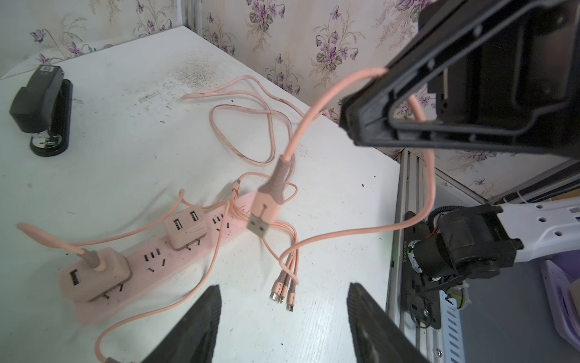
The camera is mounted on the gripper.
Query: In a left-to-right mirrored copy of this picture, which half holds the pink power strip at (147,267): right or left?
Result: right
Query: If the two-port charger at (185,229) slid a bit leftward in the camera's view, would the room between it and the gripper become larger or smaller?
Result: larger
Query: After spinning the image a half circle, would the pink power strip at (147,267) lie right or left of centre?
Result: right
